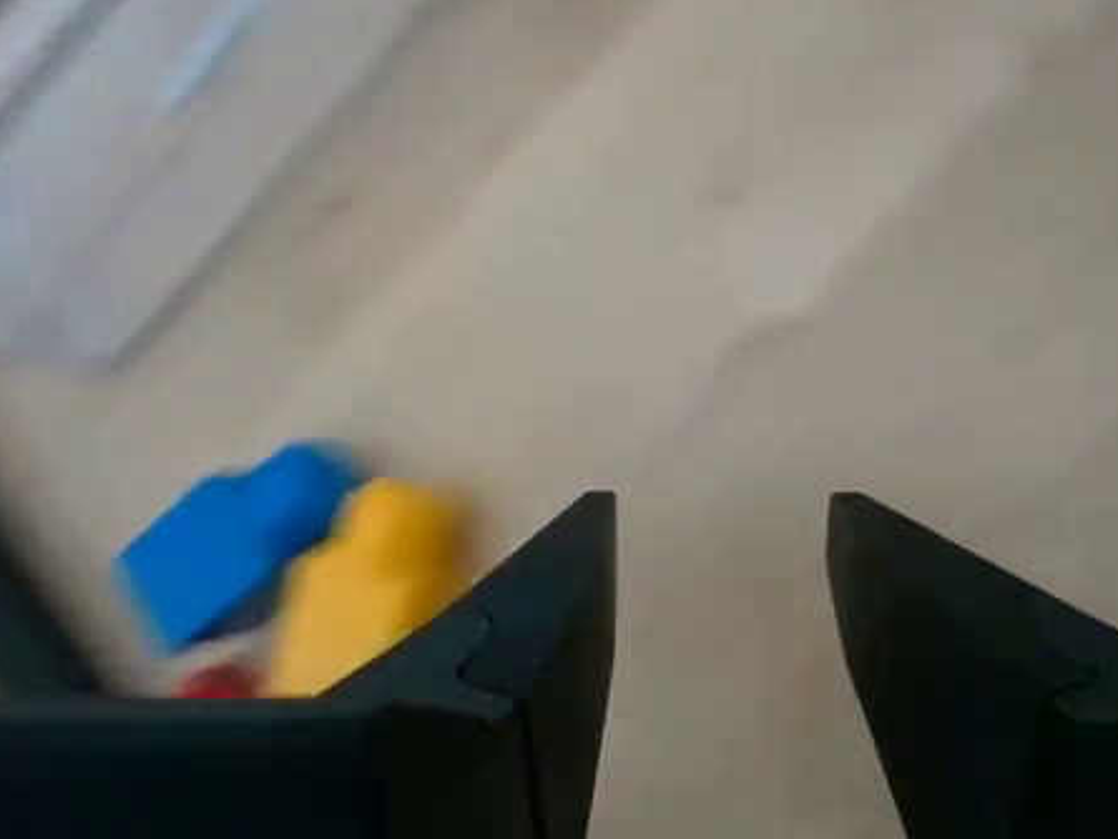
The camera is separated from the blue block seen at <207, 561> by 8 in.
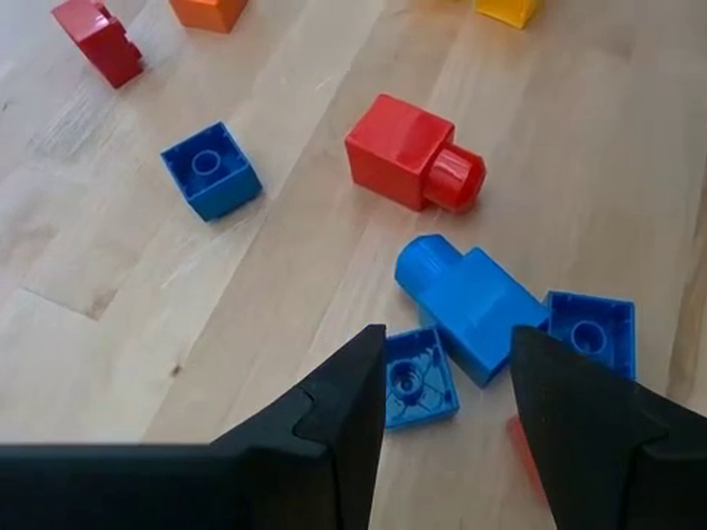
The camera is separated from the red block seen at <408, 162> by 8 in.
